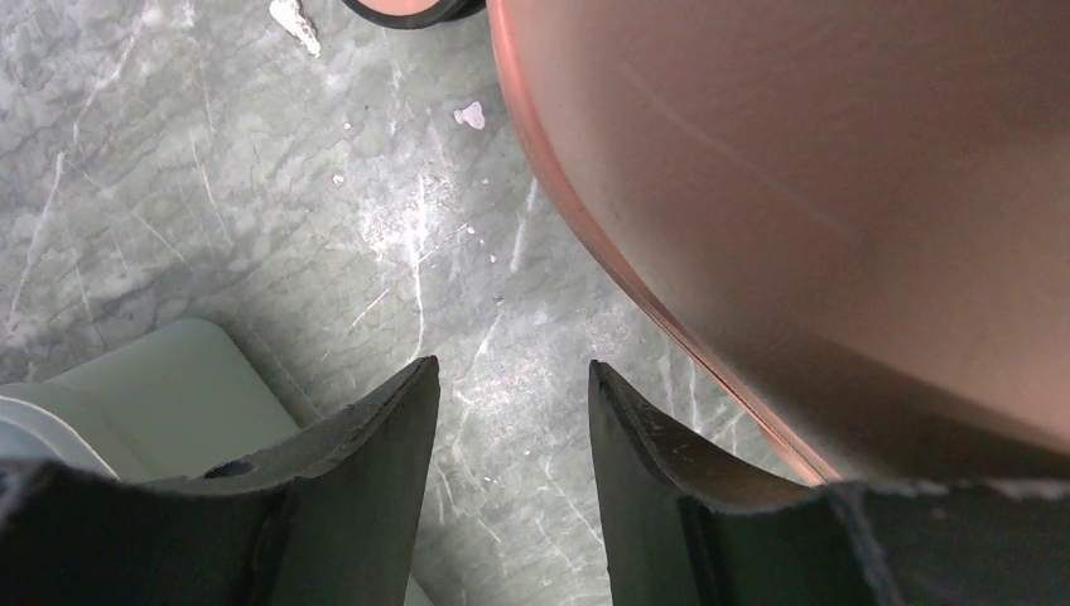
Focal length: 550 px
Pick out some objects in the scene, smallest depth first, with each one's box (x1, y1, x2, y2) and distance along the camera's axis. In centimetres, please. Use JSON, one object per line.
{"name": "light green plastic container", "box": [0, 319, 299, 484], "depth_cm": 20.1}
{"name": "white debris piece", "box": [453, 101, 486, 130], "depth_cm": 22.7}

